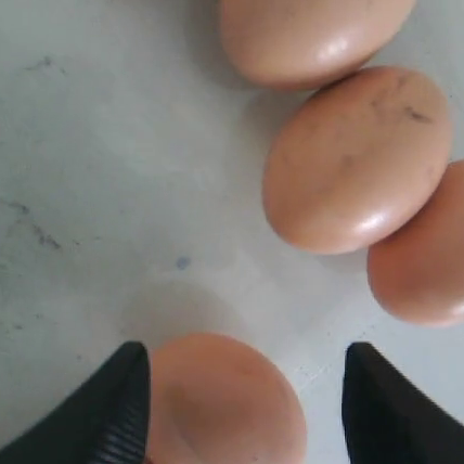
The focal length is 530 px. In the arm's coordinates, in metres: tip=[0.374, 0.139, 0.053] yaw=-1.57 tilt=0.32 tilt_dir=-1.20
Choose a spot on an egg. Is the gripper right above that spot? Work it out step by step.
Egg: at (223, 416)
Where the gripper would land: (218, 326)
Error right in the image ~ -0.004 m
Error up in the image ~ -0.015 m
Image right, in the arm's axes = (cos(yaw), sin(yaw)) = (cos(-1.57), sin(-1.57)) = (0.001, -1.000)
Image up, in the arm's axes = (-sin(yaw), cos(yaw)) = (1.000, 0.001)
Move = error right * image right + error up * image up = -0.004 * (0.001, -1.000) + (-0.015) * (1.000, 0.001) = (-0.015, 0.004) m
Goal = tip + move = (0.374, 0.139) + (-0.015, 0.004) = (0.359, 0.143) m
Length of the move = sqrt((-0.015)**2 + 0.004**2) = 0.016 m
Lined up (within 0.02 m)? 0.016 < 0.02, so yes
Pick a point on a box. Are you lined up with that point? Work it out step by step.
Box: at (39, 195)
Where the gripper would land: (218, 326)
Error right in the image ~ -0.046 m
Error up in the image ~ 0.034 m
Image right, in the arm's axes = (cos(yaw), sin(yaw)) = (cos(-1.57), sin(-1.57)) = (0.001, -1.000)
Image up, in the arm's axes = (-sin(yaw), cos(yaw)) = (1.000, 0.001)
Move = error right * image right + error up * image up = -0.046 * (0.001, -1.000) + 0.034 * (1.000, 0.001) = (0.034, 0.046) m
Goal = tip + move = (0.374, 0.139) + (0.034, 0.046) = (0.408, 0.185) m
Length of the move = sqrt(0.034**2 + 0.046**2) = 0.057 m
Lined up (within 0.02 m)? 0.057 >= 0.02, so no
